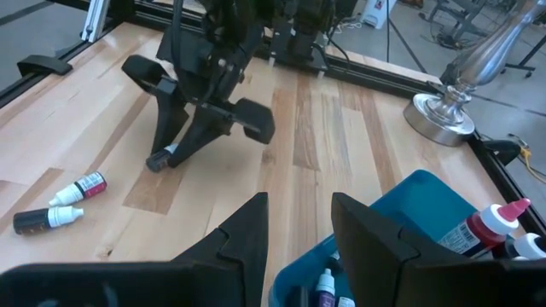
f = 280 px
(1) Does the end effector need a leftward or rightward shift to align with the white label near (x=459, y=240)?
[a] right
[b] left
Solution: a
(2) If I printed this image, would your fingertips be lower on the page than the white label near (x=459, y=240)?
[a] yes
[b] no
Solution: b
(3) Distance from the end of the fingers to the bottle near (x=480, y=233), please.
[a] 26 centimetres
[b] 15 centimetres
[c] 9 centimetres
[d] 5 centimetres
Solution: a
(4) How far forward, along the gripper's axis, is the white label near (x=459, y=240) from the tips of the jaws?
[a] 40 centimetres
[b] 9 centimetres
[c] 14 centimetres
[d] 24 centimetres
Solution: c
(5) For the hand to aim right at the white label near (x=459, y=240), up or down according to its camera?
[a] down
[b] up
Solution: a
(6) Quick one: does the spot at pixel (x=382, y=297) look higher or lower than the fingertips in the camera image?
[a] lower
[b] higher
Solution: a
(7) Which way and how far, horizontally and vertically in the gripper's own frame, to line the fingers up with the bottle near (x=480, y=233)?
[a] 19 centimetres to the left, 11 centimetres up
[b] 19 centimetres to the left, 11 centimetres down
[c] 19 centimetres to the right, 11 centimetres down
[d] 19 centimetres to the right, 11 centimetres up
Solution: c
